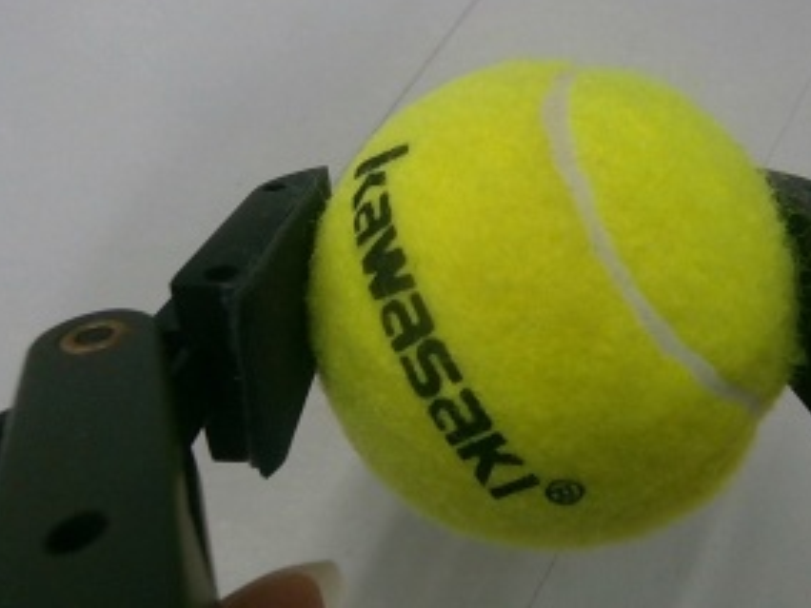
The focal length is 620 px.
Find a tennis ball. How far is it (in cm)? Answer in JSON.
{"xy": [552, 292], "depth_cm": 7.3}
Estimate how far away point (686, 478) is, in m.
0.079
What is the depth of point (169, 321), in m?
0.081
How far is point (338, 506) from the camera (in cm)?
13.6
